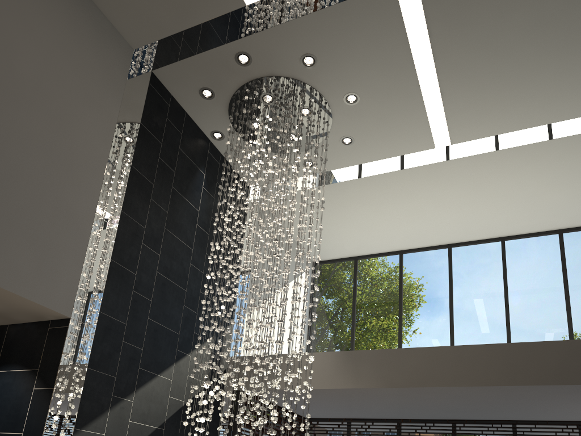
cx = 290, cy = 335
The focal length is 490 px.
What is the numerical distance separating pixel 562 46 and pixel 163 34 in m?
4.09

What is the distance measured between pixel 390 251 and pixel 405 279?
0.65m

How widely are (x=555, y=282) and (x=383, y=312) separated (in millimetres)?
2775

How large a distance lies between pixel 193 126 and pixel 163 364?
3125 millimetres

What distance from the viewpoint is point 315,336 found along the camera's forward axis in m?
9.28

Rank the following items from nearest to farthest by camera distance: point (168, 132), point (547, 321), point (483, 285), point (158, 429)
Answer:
1. point (158, 429)
2. point (168, 132)
3. point (547, 321)
4. point (483, 285)

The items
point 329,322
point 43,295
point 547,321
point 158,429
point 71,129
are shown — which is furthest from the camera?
point 329,322

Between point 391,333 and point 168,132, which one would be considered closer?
point 168,132

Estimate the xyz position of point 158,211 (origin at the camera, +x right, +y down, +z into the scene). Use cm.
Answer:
(-150, -141, 557)

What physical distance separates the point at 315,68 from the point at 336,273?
452 cm

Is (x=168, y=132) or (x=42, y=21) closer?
(x=42, y=21)

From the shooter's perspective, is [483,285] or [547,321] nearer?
[547,321]

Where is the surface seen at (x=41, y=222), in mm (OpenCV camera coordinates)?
(-2122, -959, 4163)

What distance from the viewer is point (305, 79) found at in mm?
5549

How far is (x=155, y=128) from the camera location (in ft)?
18.4

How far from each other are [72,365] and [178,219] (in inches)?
91.9

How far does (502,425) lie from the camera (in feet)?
24.4

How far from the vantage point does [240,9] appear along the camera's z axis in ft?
15.8

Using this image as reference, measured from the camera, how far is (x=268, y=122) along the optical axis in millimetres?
6042

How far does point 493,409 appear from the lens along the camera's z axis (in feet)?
21.9

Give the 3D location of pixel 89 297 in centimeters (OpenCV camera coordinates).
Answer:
(-188, -36, 459)

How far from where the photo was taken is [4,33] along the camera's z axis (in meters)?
3.96

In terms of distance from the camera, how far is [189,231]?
6092mm
